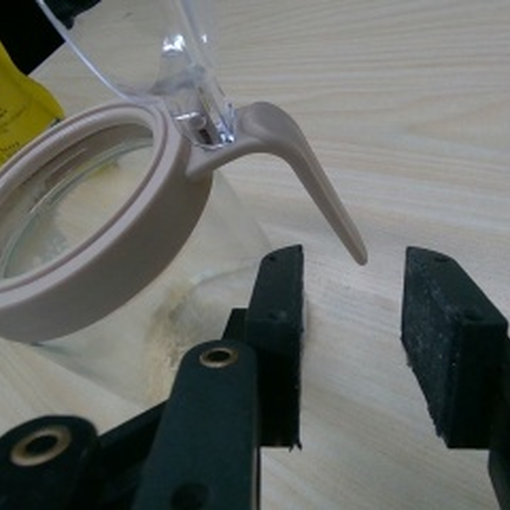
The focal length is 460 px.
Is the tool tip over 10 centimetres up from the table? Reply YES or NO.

NO

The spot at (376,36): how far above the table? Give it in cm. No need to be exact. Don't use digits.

zero centimetres

